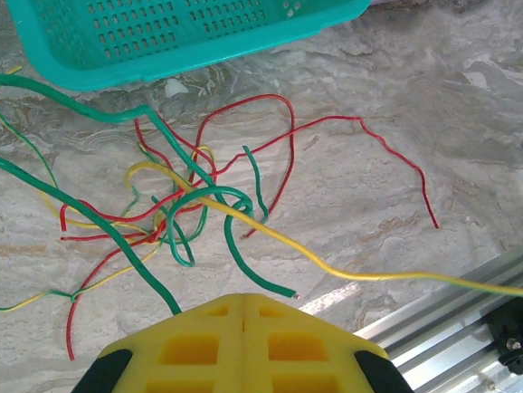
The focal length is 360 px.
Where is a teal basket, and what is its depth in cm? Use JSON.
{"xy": [99, 25], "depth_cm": 33.0}
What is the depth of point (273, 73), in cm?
36.8
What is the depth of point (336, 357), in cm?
6.1
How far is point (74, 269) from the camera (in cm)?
30.6
